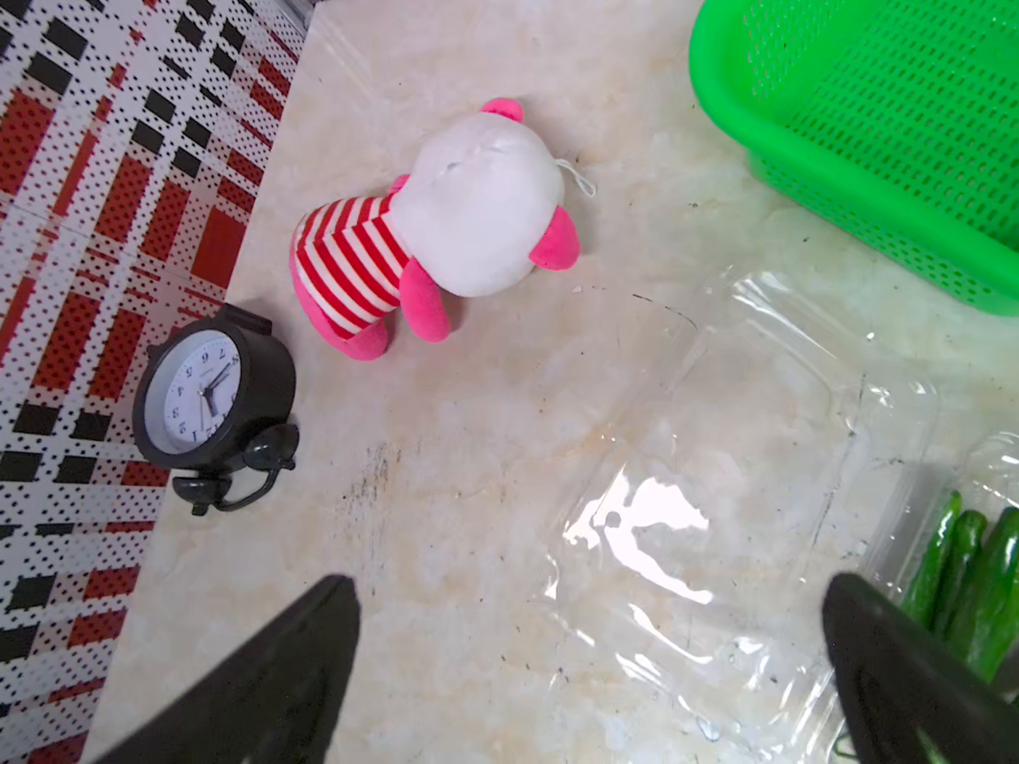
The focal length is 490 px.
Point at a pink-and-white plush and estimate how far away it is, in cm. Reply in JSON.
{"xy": [470, 222], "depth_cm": 29.9}
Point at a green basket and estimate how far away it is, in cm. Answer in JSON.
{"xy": [991, 71], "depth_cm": 31.6}
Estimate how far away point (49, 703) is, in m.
0.36
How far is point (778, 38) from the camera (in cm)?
31.1
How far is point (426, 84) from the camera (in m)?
0.45
